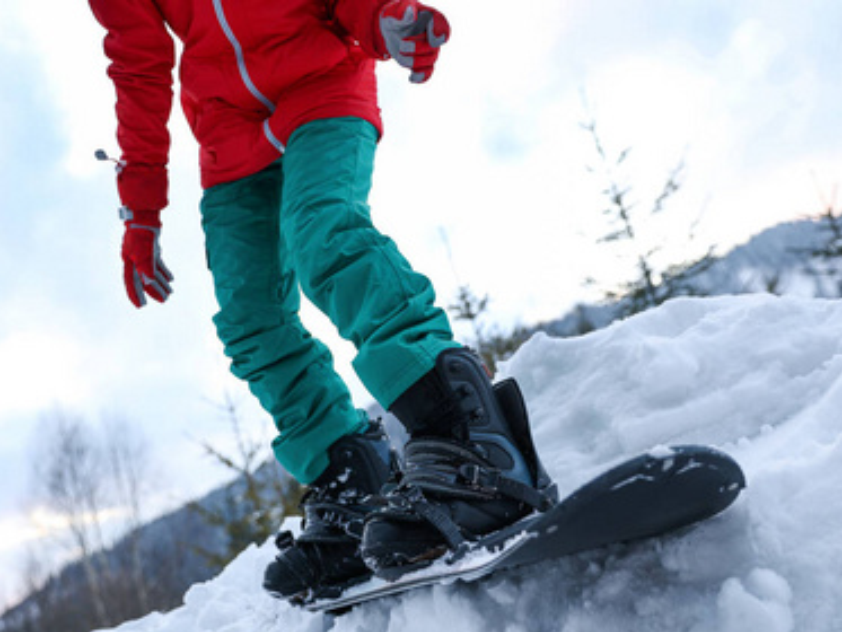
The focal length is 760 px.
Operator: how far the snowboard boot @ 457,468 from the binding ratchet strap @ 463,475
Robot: ~0.013 metres
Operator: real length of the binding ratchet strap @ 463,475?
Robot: ~0.211 metres
